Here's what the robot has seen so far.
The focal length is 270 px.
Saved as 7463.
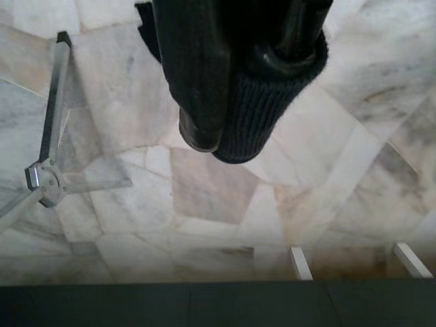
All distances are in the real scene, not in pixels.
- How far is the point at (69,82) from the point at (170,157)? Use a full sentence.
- The straight-line distance between the point at (69,82) and the point at (170,157) is 32.1 centimeters.
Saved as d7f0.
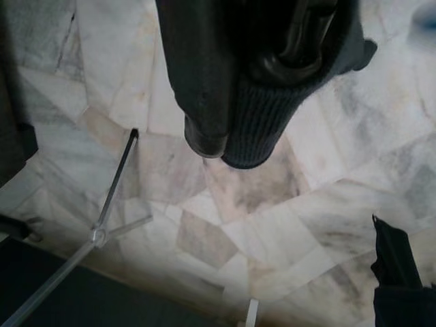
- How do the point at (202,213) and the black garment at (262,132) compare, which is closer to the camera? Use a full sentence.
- Looking at the point at (202,213) and the black garment at (262,132), the camera sits closer to the black garment at (262,132).
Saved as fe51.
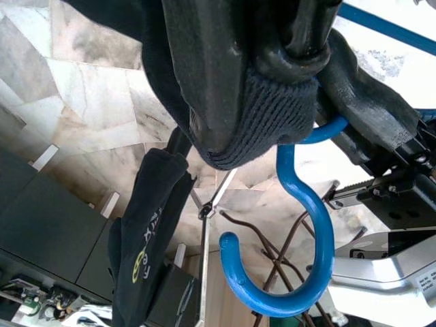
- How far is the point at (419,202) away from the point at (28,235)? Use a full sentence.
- Measured point to point, the point at (419,202) and the point at (28,235) are 122.2 centimeters apart.
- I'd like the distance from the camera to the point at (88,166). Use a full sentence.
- Measured from the camera, the point at (88,166) is 138.4 centimeters away.
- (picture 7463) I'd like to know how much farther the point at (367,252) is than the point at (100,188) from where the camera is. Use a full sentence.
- The additional distance from the camera to the point at (367,252), beyond the point at (100,188), is 34.5 centimeters.
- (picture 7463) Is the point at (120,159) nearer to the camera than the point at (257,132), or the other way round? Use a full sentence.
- Of the point at (257,132) and the point at (120,159), the shallower in depth is the point at (257,132).
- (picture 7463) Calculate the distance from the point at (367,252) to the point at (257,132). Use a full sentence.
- The straight-line distance between the point at (367,252) and the point at (257,132) is 113.2 centimeters.
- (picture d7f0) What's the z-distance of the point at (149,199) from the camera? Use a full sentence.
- The point at (149,199) is at a depth of 111.9 centimeters.
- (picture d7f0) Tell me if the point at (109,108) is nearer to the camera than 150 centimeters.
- yes
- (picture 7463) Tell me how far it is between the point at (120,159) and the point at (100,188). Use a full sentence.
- The actual distance between the point at (120,159) and the point at (100,188) is close to 15.4 centimeters.
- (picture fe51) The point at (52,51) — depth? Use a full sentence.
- Measured from the camera, the point at (52,51) is 97.2 centimeters away.
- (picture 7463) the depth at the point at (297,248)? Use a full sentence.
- The range from the camera to the point at (297,248) is 97.3 centimeters.
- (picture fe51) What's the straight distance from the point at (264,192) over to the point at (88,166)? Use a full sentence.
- A string stretched from the point at (264,192) to the point at (88,166) would measure 89.9 centimeters.
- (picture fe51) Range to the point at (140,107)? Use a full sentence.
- Measured from the camera, the point at (140,107) is 108.0 centimeters away.
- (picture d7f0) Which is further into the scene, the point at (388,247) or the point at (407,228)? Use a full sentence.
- Between the point at (388,247) and the point at (407,228), the object deeper in the scene is the point at (407,228).
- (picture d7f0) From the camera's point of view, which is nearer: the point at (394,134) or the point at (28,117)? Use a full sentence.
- When the point at (394,134) and the point at (28,117) are compared by distance to the camera, the closer is the point at (394,134).
